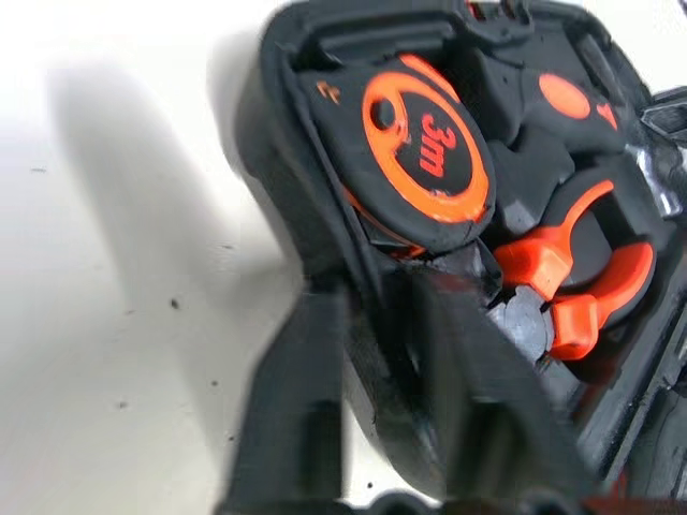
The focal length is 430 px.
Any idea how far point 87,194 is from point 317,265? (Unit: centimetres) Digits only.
5
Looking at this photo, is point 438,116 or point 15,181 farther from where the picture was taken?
point 438,116
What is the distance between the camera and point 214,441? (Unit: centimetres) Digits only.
9
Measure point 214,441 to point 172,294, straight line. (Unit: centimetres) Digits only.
3
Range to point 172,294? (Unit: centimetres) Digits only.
9
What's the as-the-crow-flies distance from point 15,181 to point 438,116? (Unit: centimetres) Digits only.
10
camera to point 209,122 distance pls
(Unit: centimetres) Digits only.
11
